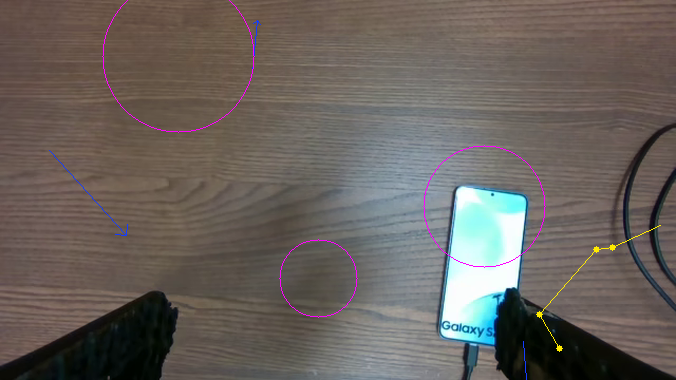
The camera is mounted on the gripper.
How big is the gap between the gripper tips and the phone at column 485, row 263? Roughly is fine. ~300mm
